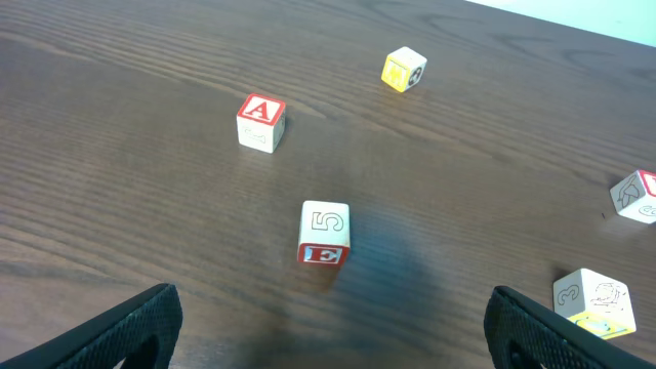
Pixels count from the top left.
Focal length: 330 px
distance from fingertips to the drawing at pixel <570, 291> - 20.4 cm
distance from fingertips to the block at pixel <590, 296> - 19.8 cm
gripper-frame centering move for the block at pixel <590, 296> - right: 16.2 cm and down: 7.9 cm
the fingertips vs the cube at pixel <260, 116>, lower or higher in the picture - lower
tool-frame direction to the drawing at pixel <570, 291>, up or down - down
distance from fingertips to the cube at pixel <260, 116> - 18.5 cm
